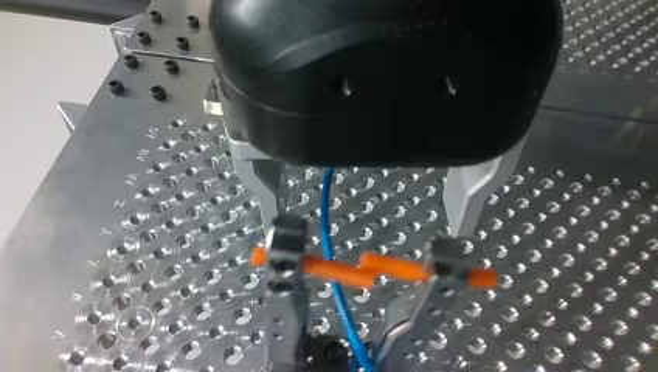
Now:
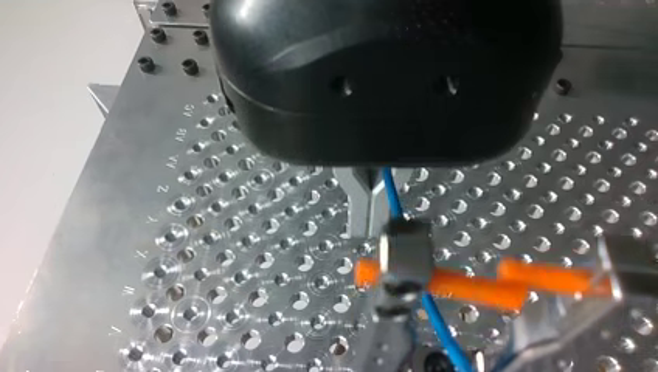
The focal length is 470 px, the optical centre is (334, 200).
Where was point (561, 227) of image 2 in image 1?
[486, 261]
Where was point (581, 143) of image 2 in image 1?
[510, 188]
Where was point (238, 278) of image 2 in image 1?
[184, 292]
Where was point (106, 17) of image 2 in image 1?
[81, 40]
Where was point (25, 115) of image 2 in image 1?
out of view
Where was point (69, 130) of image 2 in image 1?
[32, 144]
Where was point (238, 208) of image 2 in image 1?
[191, 226]
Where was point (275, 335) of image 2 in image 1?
[215, 347]
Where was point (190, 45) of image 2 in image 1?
[160, 73]
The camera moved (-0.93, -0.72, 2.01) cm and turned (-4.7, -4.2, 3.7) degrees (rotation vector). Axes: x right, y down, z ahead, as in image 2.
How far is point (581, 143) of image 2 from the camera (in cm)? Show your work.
Match in image 1: (510, 188)
Lens distortion: small
Corrected for the turn = (510, 188) rotated by (4.7, 4.2, -3.7) degrees = (549, 135)
Disparity in x = 549 - 581 = -32 px
Pixels from centre = 549 - 334 = 215 px
Depth = (focal length * move right - pixels from centre * move ahead) / disparity = (470 * (-0.93) - 215 * 2.01) / (-32) = (-437.1 - 432.15) / (-32) = -869.25 / (-32) = 27.2 cm
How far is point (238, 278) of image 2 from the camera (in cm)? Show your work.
Match in image 1: (184, 292)
Lens distortion: small
Corrected for the turn = (184, 292) rotated by (4.7, 4.2, -3.7) degrees = (228, 259)
Disparity in y = 259 - 278 = -19 px
Pixels from centre = 259 - 200 = 59 px
Depth = (focal length * move down - pixels from centre * move ahead) / disparity = (470 * (-0.72) - 59 * 2.01) / (-19) = (-338.4 - 118.59) / (-19) = -456.99 / (-19) = 24.1 cm
